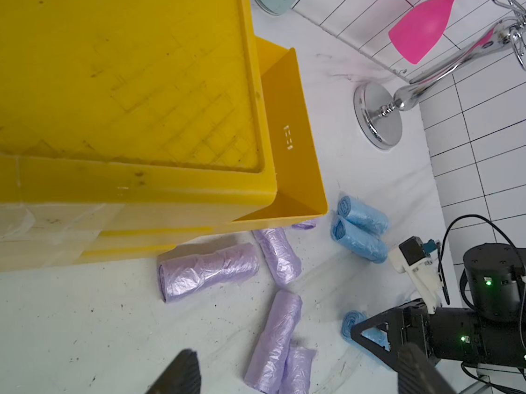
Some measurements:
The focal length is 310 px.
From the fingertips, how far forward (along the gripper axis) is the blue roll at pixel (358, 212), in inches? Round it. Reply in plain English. Ignoring sideways offset, the blue roll at pixel (358, 212) is ahead of the fingertips along the tool axis by 15 inches.
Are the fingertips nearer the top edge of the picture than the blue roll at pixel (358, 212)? No.
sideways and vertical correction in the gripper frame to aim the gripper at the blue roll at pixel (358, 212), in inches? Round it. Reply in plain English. Aligning the claw with the blue roll at pixel (358, 212) in gripper coordinates takes 4 inches to the right and 8 inches down.
